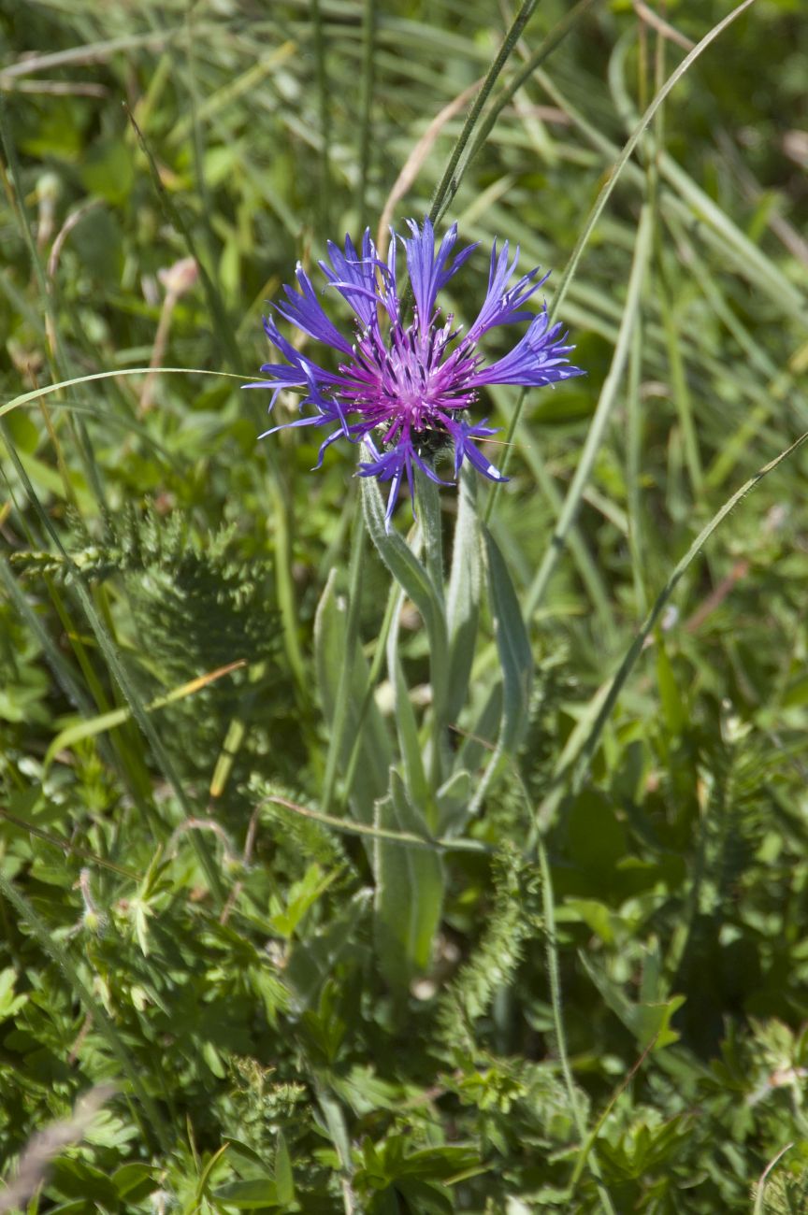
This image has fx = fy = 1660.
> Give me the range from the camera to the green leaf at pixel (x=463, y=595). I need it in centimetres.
29.5
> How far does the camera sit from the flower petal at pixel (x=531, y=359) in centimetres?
25.9
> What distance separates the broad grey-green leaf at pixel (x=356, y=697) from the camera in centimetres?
31.4
